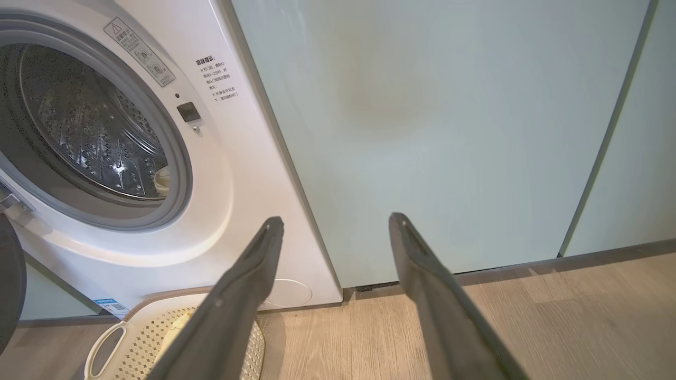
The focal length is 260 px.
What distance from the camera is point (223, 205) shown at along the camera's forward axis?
410 mm

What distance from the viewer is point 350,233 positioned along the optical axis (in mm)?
429

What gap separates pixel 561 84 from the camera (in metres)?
0.28

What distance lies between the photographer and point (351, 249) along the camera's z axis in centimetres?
45.4

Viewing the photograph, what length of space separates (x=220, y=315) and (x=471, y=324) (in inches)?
2.38

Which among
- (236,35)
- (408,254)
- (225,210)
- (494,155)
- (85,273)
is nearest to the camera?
(408,254)

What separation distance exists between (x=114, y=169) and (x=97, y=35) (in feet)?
0.98

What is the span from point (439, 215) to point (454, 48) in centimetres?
23.9

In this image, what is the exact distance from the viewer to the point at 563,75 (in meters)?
0.28

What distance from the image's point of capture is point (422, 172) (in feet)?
1.17

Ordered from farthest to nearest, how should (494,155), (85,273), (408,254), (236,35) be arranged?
(85,273) > (494,155) > (236,35) > (408,254)

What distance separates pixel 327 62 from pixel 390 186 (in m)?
0.18

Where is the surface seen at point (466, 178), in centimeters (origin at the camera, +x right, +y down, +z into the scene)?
(18.3, -1.9, 36.2)

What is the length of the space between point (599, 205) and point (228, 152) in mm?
575

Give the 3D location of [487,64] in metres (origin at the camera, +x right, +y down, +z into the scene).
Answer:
(0.162, -0.139, 0.271)

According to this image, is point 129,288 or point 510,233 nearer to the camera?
point 510,233

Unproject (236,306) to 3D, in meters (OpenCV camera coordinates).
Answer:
(-0.027, 0.030, 0.067)

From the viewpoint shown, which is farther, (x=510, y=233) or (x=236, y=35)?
(x=510, y=233)

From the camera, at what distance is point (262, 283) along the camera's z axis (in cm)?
8.0

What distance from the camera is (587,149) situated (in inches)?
13.17

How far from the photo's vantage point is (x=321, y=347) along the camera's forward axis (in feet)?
1.73

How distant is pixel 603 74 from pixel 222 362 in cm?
43.4

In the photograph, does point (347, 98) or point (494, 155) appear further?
point (494, 155)
